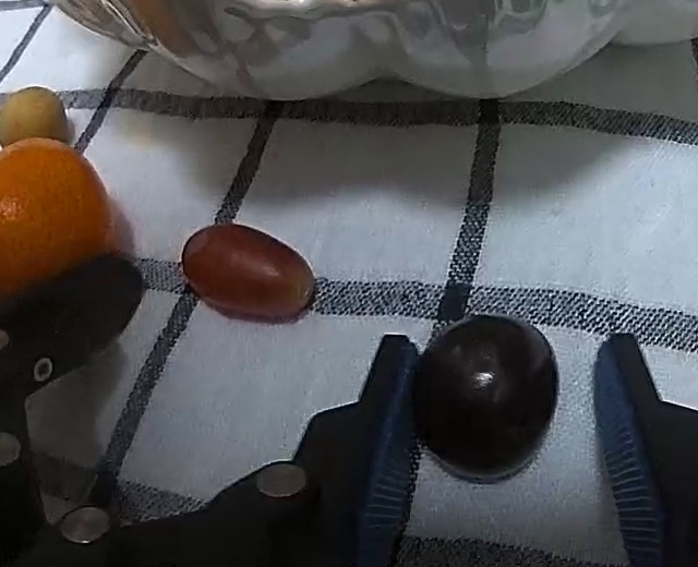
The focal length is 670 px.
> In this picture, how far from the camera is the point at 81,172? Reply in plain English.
Around 14.5 centimeters.
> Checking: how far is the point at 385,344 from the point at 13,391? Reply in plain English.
Estimated: 6.8 centimeters.
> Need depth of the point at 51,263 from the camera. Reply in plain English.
About 13.8 centimeters from the camera.
